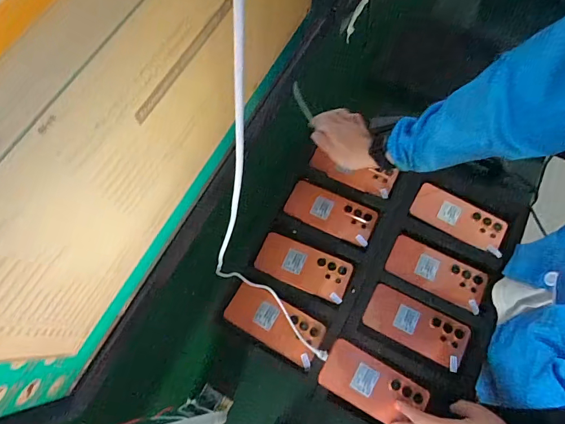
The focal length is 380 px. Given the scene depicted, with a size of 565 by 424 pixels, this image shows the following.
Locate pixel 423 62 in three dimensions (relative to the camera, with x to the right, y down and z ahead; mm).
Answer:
(364, -385, 979)

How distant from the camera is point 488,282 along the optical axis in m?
0.669

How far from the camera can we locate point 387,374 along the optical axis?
0.619m

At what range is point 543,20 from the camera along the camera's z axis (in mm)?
873

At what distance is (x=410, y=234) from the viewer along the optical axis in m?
0.719

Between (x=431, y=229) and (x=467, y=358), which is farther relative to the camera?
(x=431, y=229)

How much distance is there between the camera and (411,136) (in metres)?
0.562

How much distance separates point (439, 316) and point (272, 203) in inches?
14.41

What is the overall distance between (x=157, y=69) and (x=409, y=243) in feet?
2.102

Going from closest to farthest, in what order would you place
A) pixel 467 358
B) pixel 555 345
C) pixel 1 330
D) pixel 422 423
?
pixel 1 330
pixel 555 345
pixel 422 423
pixel 467 358

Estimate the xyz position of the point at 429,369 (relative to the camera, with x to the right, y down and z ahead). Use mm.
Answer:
(242, 260, 625)

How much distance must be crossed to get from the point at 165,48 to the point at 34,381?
16.6 cm

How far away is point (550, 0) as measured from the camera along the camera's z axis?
0.849 meters

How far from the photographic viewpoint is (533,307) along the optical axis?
528 millimetres

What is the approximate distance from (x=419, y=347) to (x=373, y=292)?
0.115 metres

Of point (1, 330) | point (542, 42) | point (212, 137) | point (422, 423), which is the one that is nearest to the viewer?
point (1, 330)

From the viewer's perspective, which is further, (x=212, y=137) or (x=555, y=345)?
(x=555, y=345)

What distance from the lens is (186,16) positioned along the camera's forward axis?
152 mm

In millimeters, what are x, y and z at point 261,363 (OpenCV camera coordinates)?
(-35, 260, 650)

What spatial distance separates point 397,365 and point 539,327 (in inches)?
8.71

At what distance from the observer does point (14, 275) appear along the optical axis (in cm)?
13.2

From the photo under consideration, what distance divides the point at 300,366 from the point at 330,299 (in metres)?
0.124

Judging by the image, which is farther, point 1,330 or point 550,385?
point 550,385
